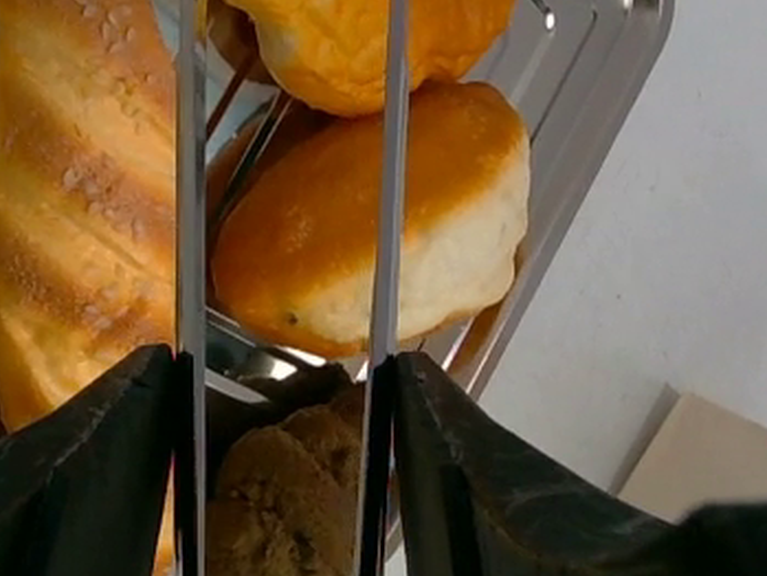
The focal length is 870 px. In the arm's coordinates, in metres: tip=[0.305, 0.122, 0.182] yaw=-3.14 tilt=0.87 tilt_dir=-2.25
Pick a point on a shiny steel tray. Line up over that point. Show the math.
Shiny steel tray: pixel (576, 53)
Spot straight below the gripper: (39, 245)
Error right in the picture ≈ 0.278 m
Error up in the picture ≈ 0.053 m
Picture right, in the arm's axes = (cos(yaw), sin(yaw)) = (cos(-3.14), sin(-3.14)) = (-1.000, -0.002)
Picture up, in the arm's axes = (-sin(yaw), cos(yaw)) = (0.002, -1.000)
Move = error right × picture right + error up × picture up = 0.278 × (-1.000, -0.002) + 0.053 × (0.002, -1.000) = (-0.278, -0.054) m
New position = tip + move = (0.305, 0.122) + (-0.278, -0.054) = (0.027, 0.068) m
Distance to move = √((-0.278)² + (-0.054)²) = 0.283 m
Lined up to begin with (within 0.02 m)? 0.283 ≥ 0.02, so no
